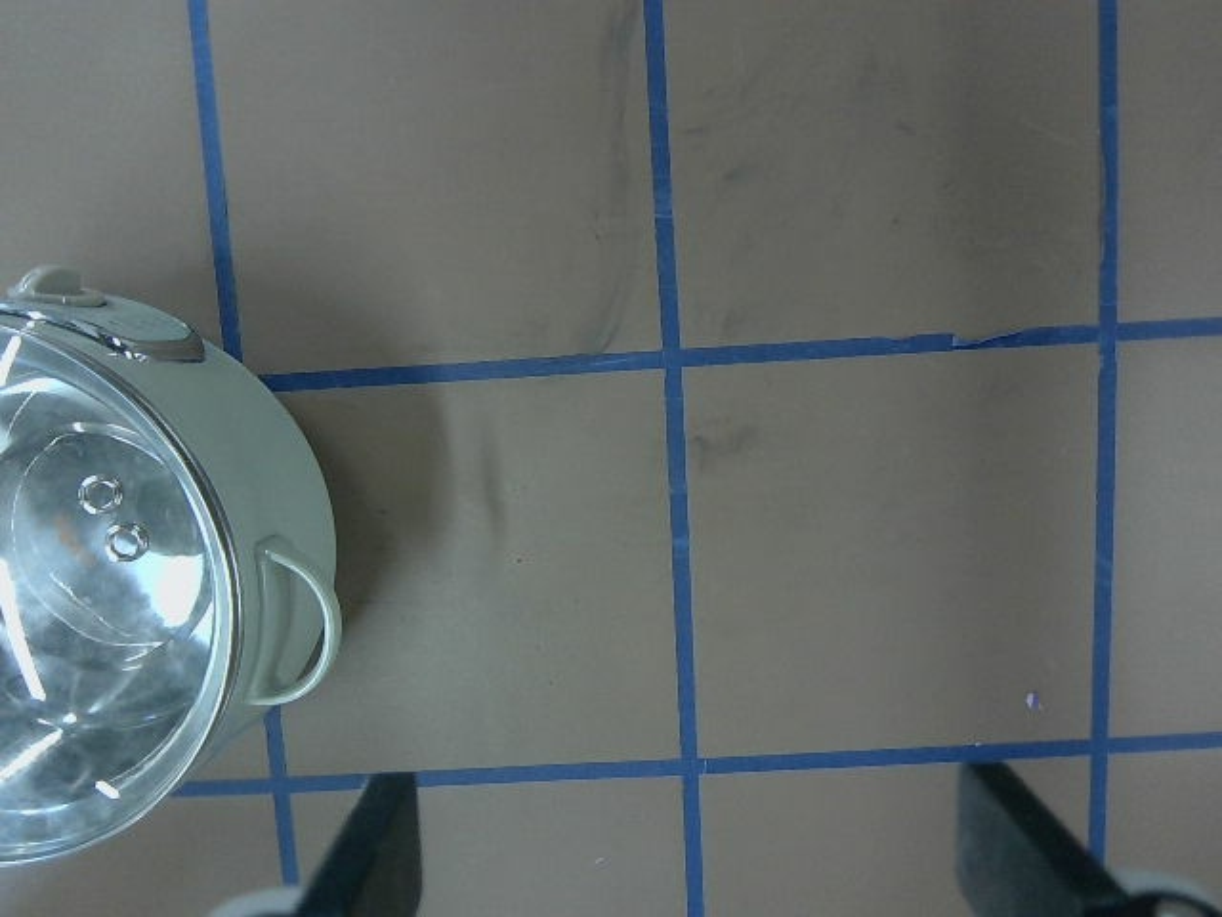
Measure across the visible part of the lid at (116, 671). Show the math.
True span ≈ 19.9 cm
Opposite edges: (116, 379), (116, 830)
Span in pixels = 830 − 379 = 451 px
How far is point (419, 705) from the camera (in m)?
0.516
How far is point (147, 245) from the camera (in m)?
0.485
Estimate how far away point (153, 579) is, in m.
0.449
